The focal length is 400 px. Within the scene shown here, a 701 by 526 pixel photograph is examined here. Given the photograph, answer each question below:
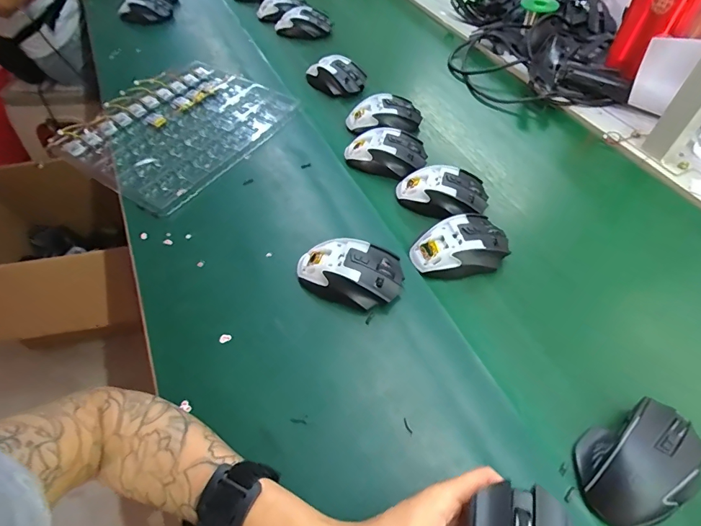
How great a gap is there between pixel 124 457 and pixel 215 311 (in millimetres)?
168

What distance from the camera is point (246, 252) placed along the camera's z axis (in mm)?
484

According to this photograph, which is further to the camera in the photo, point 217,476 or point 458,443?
point 458,443

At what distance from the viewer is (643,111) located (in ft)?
2.189

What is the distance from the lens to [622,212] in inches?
30.34

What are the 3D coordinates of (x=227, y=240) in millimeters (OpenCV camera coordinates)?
(-152, -28, 496)

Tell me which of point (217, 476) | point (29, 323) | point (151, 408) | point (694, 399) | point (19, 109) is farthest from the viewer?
point (19, 109)

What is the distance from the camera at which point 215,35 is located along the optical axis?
84.3 cm

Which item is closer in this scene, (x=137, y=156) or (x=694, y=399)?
(x=137, y=156)

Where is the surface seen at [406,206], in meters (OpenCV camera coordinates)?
(0.077, -0.077, 0.550)

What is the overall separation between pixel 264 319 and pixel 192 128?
1.224ft

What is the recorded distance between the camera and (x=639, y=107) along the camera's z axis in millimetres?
662

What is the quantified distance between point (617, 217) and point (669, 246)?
0.100 metres

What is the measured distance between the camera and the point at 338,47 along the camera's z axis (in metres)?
1.289

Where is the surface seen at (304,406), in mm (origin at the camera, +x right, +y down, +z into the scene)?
(-44, 136, 378)

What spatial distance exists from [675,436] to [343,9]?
1.353m

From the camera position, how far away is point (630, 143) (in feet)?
2.006

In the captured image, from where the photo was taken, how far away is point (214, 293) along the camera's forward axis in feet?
1.484

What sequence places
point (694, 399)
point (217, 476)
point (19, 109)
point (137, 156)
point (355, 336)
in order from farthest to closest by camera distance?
point (19, 109) → point (694, 399) → point (137, 156) → point (355, 336) → point (217, 476)

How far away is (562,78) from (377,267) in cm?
51.8

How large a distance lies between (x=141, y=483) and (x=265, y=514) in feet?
0.330

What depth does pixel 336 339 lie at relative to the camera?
420mm
